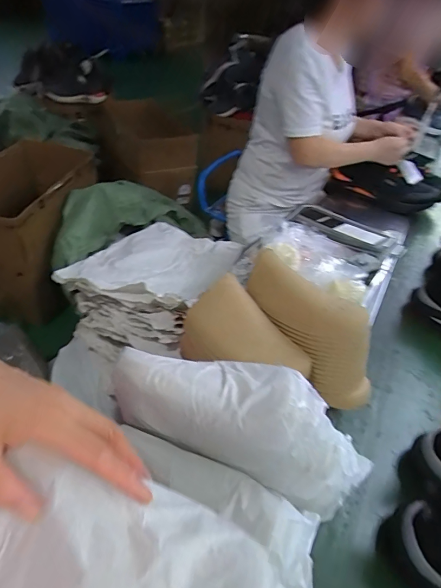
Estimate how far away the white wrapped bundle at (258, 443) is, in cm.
39.8
